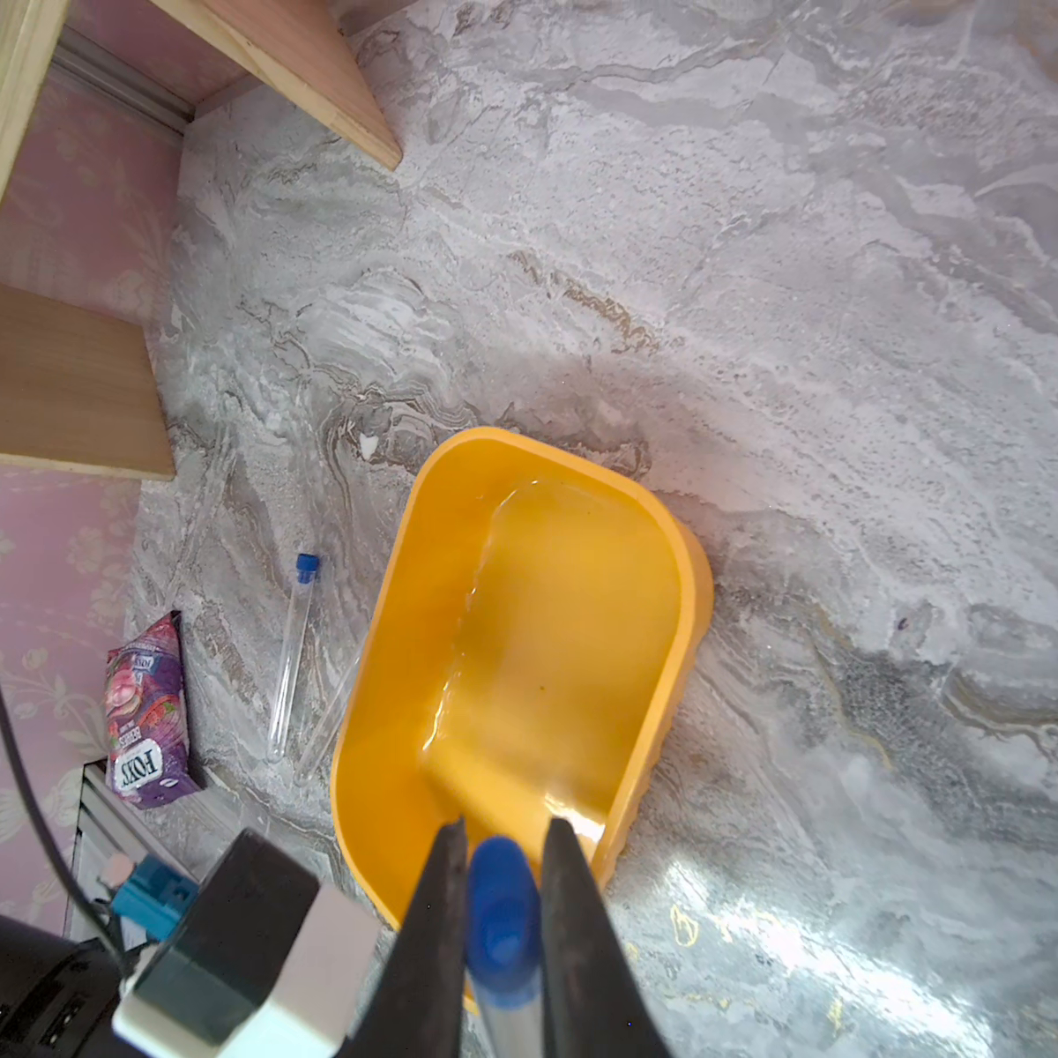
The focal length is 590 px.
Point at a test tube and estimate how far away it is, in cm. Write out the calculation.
Position in the image: (304, 560)
Edges: (271, 759), (309, 554)
Apparent span = √((309 - 271)² + (759 - 554)²) = 208 px
Actual span ≈ 16.5 cm
Depth = focal length × actual span / apparent span = 590 × 16.5 / 208 = 46.8 cm
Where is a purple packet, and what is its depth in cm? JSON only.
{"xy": [145, 666], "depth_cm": 57.5}
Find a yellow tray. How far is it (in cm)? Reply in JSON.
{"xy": [545, 600], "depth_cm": 33.8}
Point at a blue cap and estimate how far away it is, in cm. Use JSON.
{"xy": [504, 916], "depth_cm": 8.5}
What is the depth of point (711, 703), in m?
0.28
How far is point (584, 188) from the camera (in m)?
0.34
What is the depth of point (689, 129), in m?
0.31
